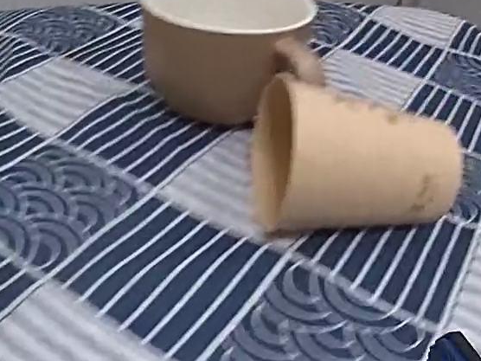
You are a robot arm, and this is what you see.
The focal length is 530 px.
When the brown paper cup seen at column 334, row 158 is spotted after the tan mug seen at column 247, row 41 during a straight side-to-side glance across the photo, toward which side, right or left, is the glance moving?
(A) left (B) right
B
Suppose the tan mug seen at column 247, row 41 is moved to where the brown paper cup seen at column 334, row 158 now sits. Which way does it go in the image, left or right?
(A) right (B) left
A
